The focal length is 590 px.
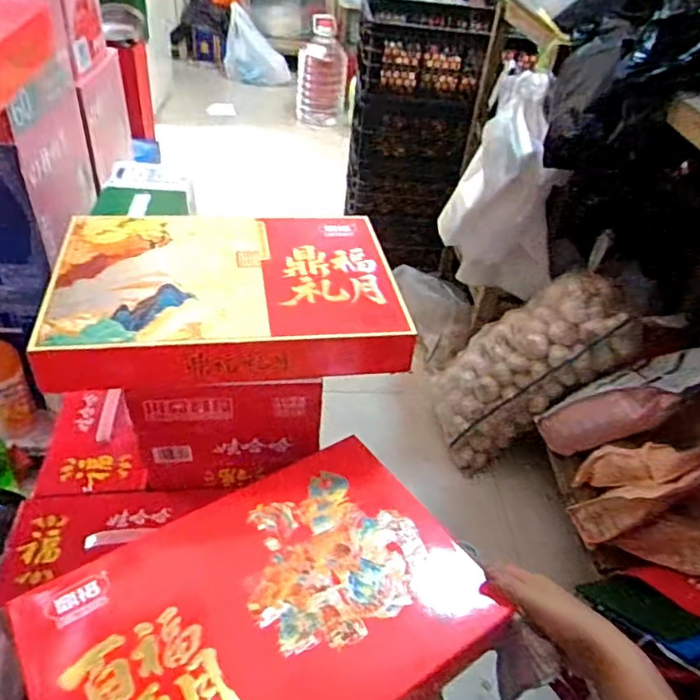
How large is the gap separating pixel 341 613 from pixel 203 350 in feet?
0.918

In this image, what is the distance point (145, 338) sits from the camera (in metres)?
0.578

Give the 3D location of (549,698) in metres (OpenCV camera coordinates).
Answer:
(0.179, 0.311, 0.525)

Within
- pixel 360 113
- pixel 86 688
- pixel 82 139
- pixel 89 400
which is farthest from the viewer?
pixel 360 113

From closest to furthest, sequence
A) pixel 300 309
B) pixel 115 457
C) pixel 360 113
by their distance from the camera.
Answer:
pixel 300 309, pixel 115 457, pixel 360 113

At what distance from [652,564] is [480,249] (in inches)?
26.80

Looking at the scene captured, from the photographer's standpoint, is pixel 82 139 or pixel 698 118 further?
pixel 82 139

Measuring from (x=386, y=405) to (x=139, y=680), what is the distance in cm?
103.2

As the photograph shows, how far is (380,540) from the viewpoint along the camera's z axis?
58.7 cm

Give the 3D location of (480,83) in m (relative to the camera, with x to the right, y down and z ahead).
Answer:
(0.338, -0.688, 1.515)

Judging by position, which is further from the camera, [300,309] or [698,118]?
[698,118]

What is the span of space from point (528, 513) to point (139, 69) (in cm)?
150.4

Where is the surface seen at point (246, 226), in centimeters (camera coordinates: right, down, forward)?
(-13.2, -15.8, 75.2)

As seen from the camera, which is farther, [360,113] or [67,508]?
[360,113]

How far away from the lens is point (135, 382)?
0.596 metres

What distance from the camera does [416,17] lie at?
6.002 ft

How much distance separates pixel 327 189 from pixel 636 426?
1572 millimetres

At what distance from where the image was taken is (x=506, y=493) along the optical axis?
1304 mm

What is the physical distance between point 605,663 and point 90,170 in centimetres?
113.2

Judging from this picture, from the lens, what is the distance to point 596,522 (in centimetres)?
100.4

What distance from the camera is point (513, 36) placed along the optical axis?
4.468ft

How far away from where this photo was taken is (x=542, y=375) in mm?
1169

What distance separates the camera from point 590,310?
1141mm
